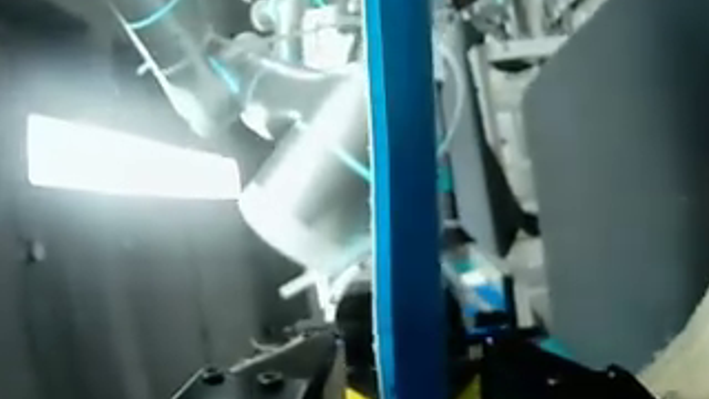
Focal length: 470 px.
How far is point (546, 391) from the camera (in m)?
0.080
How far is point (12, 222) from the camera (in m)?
1.869
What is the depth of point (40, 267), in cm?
205.2
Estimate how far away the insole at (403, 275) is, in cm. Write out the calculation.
Actual span ≈ 1.1 cm
Edge pixels: (372, 277), (441, 273)
Span in the image = √((441 - 372)² + (277 - 273)²) = 69 px
Depth = focal length · actual span / span in the image = 470 · 1.1 / 69 = 7.5 cm
